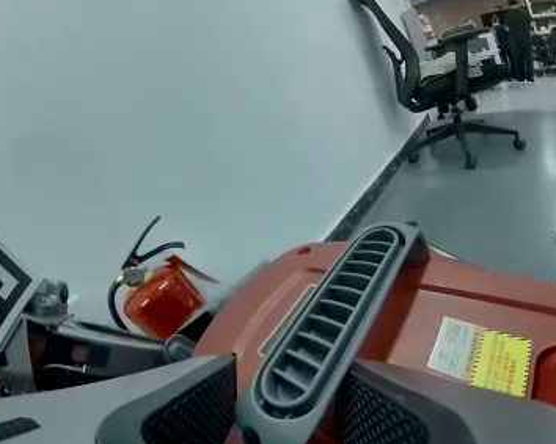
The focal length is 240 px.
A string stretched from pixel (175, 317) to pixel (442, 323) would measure 395 mm.
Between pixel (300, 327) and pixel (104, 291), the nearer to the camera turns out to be pixel (300, 327).
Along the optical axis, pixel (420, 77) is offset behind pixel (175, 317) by 567 mm.
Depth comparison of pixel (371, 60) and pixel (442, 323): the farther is pixel (371, 60).
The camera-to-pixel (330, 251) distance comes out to 183 mm.
